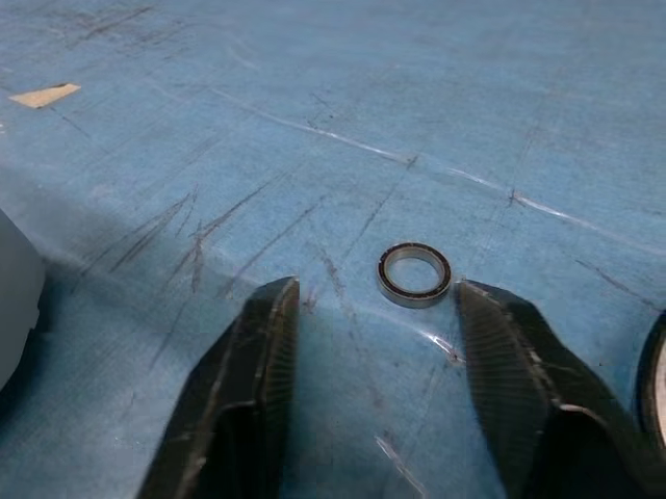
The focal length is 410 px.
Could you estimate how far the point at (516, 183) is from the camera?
Approximately 135 millimeters.
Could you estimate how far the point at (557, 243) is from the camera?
Approximately 117 millimeters.
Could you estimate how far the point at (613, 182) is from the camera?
Approximately 131 millimeters.
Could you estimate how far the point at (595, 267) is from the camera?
Approximately 110 millimeters.
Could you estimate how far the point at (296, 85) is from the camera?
Approximately 193 millimeters.
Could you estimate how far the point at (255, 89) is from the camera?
Approximately 193 millimeters.
